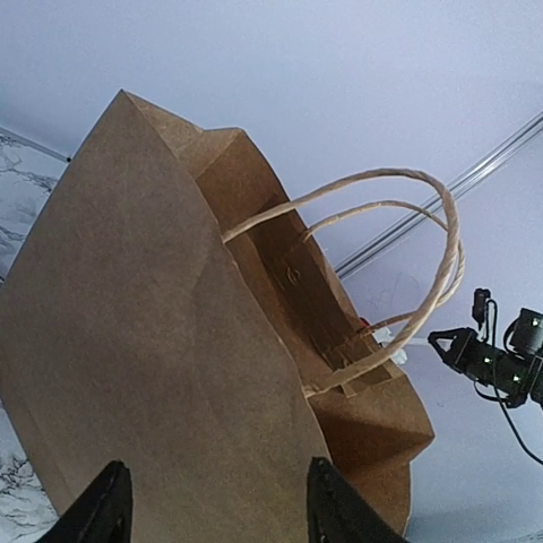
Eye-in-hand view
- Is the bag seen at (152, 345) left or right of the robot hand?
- left
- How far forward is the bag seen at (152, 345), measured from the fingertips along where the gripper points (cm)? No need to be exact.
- 9 centimetres
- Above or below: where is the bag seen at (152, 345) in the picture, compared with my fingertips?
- above
